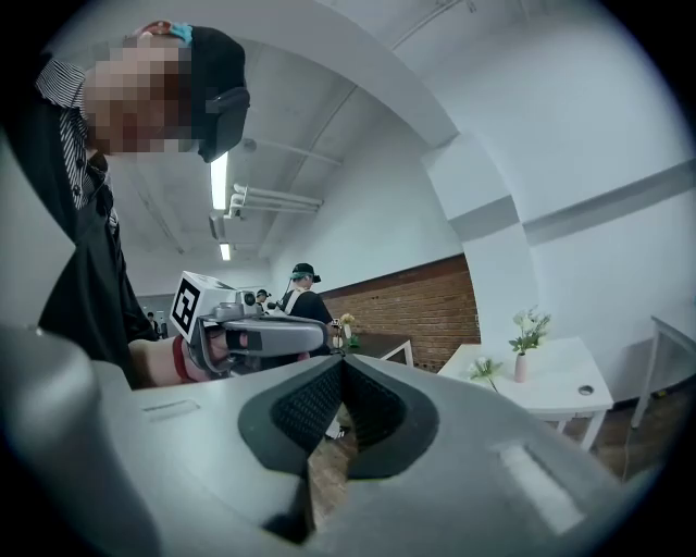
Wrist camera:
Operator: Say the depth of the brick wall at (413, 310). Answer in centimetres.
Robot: 154 cm
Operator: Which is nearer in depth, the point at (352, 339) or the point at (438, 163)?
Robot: The point at (438, 163)
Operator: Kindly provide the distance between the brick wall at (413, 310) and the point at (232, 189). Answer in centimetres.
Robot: 279 cm
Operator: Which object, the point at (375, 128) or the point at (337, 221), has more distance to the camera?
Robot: The point at (337, 221)
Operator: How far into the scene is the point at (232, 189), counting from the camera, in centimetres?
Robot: 193 cm
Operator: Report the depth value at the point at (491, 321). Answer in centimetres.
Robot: 84 cm
